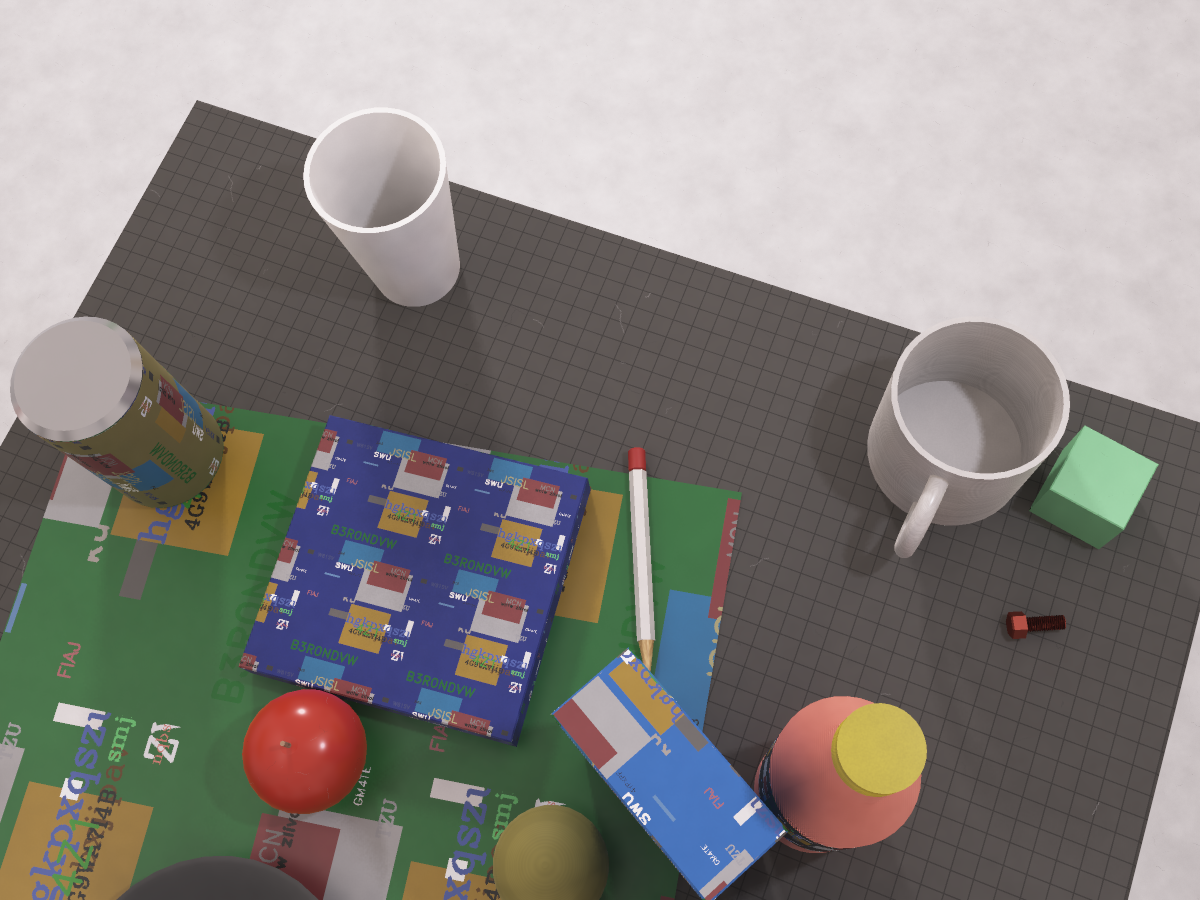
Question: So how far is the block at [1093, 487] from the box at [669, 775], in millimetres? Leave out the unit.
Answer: 303

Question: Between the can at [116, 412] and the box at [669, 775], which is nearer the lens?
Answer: box

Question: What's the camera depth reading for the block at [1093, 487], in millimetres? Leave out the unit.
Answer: 638

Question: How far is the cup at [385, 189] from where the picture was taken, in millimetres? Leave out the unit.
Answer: 714

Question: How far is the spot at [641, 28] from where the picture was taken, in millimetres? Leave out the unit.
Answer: 1877

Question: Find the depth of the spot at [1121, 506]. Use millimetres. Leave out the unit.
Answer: 634

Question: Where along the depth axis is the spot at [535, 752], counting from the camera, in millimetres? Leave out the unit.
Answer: 651

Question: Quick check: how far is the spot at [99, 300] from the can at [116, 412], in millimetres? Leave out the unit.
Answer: 189

